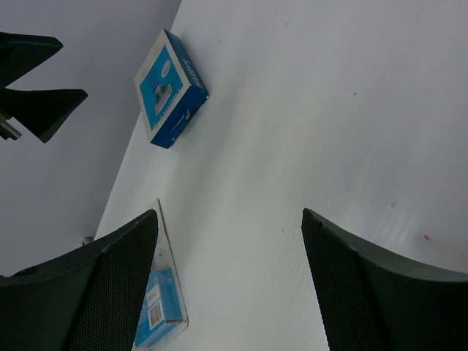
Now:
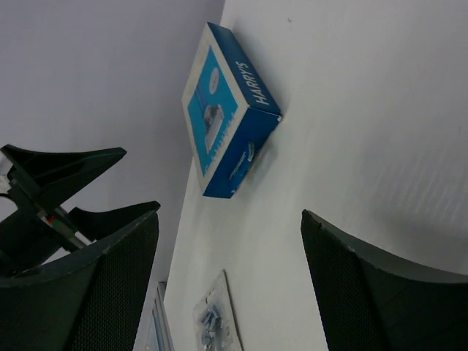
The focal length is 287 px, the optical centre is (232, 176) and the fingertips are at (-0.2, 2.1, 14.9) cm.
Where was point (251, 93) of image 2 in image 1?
[192, 79]
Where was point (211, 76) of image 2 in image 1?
[164, 65]
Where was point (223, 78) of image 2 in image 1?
[173, 67]
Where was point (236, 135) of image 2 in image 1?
[179, 103]
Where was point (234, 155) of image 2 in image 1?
[176, 116]
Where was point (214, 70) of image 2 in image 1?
[167, 61]
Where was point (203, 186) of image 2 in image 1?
[151, 136]
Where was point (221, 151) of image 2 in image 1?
[167, 112]
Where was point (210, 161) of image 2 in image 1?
[158, 119]
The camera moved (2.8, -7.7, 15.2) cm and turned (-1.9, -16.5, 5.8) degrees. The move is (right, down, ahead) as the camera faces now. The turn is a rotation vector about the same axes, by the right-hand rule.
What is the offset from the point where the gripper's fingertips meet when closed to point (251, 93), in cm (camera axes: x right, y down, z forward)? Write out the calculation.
Match in image 1: (192, 79)
Lens distortion: small
Corrected for the turn = (192, 79) rotated by (1.9, 16.5, -5.8) degrees = (265, 69)
Disparity in y = 69 - 93 = -24 px
Pixels from centre = 69 - 176 = -107 px
Depth = (focal length * move down - pixels from centre * move ahead) / disparity = (287 * (-7.7) - (-107) * 15.2) / (-24) = (-2209.9 - (-1626.4)) / (-24) = -583.5 / (-24) = 24.3 cm
Right of the camera = (x - centre x) * depth / focal length = (251 - 232) * 24.3 / 287 = 1.6 cm
Down from the camera = (y - centre y) * depth / focal length = (93 - 176) * 24.3 / 287 = -7.0 cm
From the fingertips = (right, down, depth) - fingertips = (1.6, -7.0, 24.3) - (-0.2, 2.1, 14.9) = (1.8, -9.1, 9.4) cm
Between the fingers? no
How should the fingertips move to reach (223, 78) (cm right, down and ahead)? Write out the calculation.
Match in image 1: (173, 67)
Lens distortion: small
Corrected for the turn = (173, 67) rotated by (1.9, 16.5, -5.8) degrees = (245, 61)
Disparity in x = 245 - 223 = 22 px
Pixels from centre = 245 - 232 = 13 px
Depth = (focal length * move right - pixels from centre * move ahead) / disparity = (287 * 2.8 - 13 * 15.2) / 22 = (803.6 - 197.6) / 22 = 606 / 22 = 27.5 cm
Right of the camera = (x - centre x) * depth / focal length = (223 - 232) * 27.5 / 287 = -0.9 cm
Down from the camera = (y - centre y) * depth / focal length = (78 - 176) * 27.5 / 287 = -9.4 cm
From the fingertips = (right, down, depth) - fingertips = (-0.9, -9.4, 27.5) - (-0.2, 2.1, 14.9) = (-0.7, -11.5, 12.6) cm
Between the fingers? no
